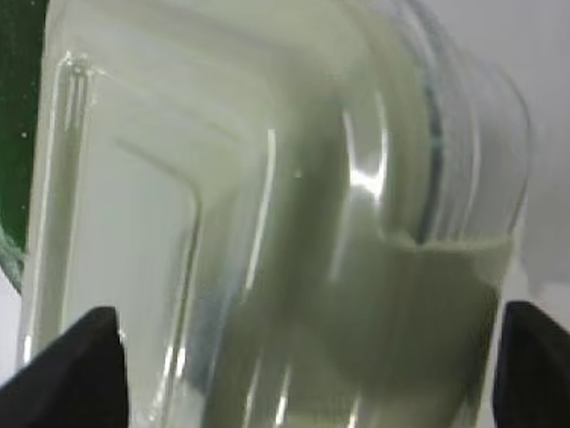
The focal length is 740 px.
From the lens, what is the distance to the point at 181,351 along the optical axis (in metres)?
0.123

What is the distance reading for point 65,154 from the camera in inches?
5.76

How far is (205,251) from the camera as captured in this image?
0.116m

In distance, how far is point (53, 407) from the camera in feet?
0.298

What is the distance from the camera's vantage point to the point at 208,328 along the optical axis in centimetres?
11.6

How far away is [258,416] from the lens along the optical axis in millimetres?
111

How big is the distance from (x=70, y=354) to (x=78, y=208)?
0.052 m

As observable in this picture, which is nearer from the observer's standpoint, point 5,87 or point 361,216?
point 361,216

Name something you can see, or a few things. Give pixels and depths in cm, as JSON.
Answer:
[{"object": "lunch box", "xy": [247, 242], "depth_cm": 10.7}]

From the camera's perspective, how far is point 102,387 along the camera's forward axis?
10.8 cm

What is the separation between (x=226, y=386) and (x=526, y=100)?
0.248 feet

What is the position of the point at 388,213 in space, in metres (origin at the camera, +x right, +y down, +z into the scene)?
(0.014, 0.000, 0.097)

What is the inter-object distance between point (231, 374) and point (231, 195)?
0.088 ft

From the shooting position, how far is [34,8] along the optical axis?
0.801ft

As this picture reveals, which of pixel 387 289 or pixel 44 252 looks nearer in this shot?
pixel 387 289

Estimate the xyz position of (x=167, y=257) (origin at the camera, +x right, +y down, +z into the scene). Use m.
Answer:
(-0.020, 0.007, 0.125)

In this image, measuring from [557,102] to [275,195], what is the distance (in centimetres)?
6.2

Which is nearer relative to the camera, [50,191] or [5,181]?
[50,191]
